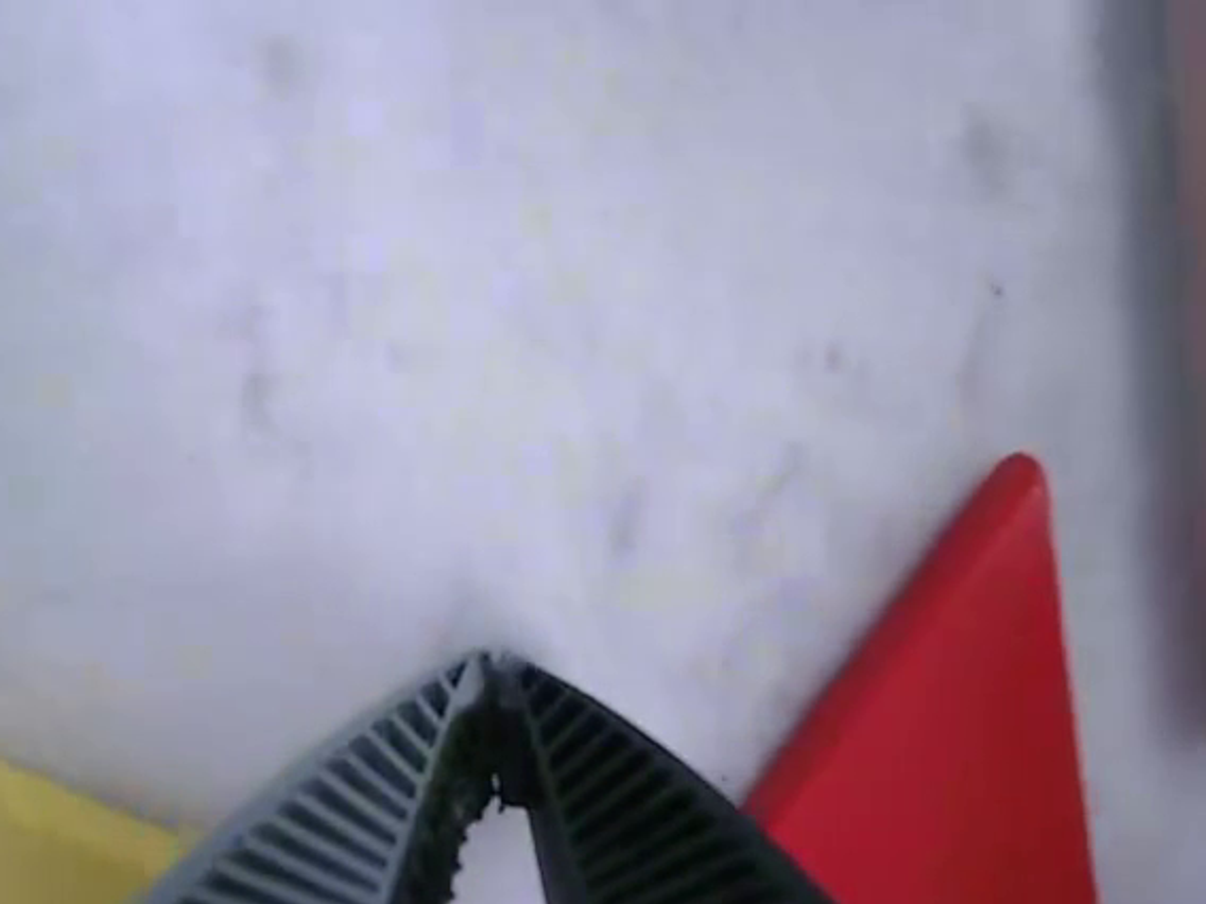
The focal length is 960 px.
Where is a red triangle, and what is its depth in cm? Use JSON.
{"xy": [958, 786], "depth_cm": 10.8}
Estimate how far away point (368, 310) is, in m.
0.105
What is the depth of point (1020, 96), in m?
0.099
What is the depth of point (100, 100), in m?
0.101
